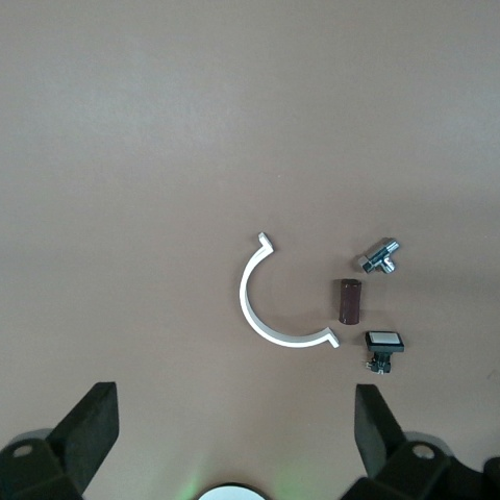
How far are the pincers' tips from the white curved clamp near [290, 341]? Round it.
Around 17 inches
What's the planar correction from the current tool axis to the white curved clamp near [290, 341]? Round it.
2 inches right; 4 inches down
